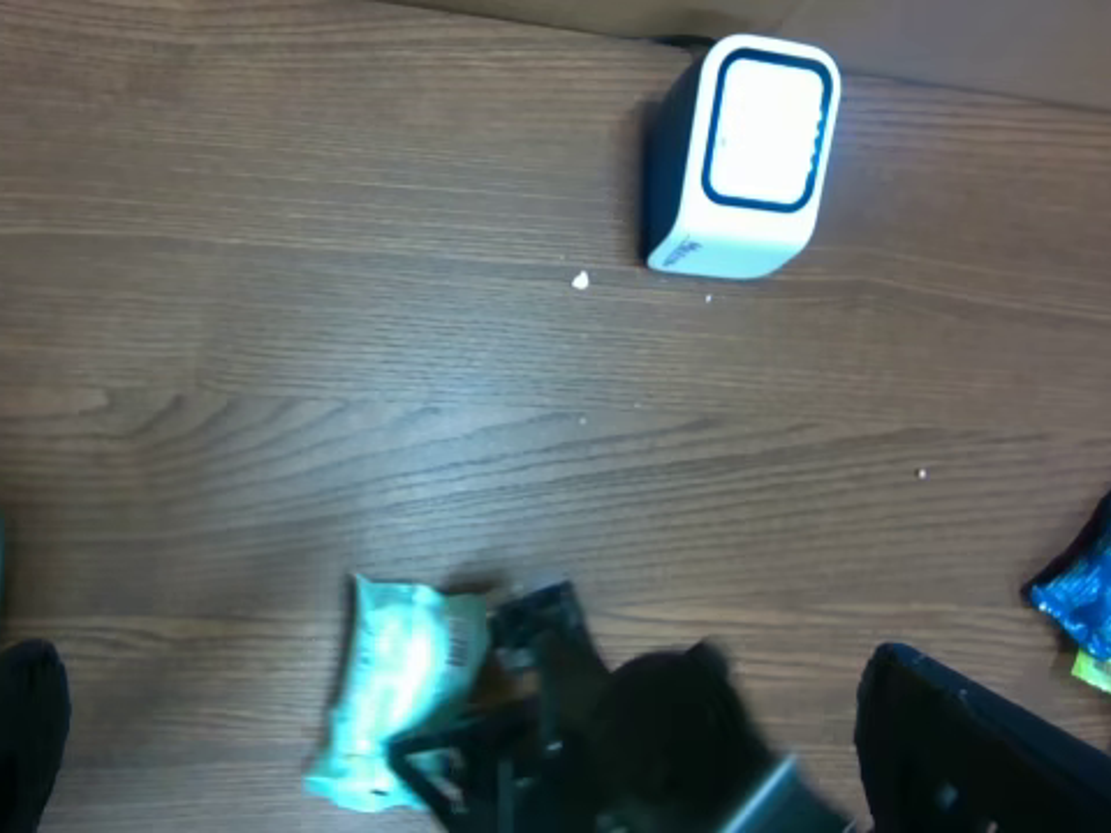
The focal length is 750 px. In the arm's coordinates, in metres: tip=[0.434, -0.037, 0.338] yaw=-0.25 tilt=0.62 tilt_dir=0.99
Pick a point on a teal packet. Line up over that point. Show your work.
Teal packet: pixel (420, 635)
Spot straight below the gripper: (314, 550)
Error right in the picture ≈ 0.057 m
Error up in the picture ≈ -0.044 m
Picture right, in the arm's axes = (cos(yaw), sin(yaw)) = (cos(-0.25), sin(-0.25)) = (0.969, -0.247)
Picture up, in the arm's axes = (-sin(yaw), cos(yaw)) = (0.247, 0.969)
Move = error right × picture right + error up × picture up = 0.057 × (0.969, -0.247) + (-0.044) × (0.247, 0.969) = (0.044, -0.057) m
New position = tip + move = (0.434, -0.037) + (0.044, -0.057) = (0.478, -0.094) m
Distance to move = √(0.044² + (-0.057)²) = 0.072 m
Lined up already (within 0.02 m)? 0.072 ≥ 0.02, so no
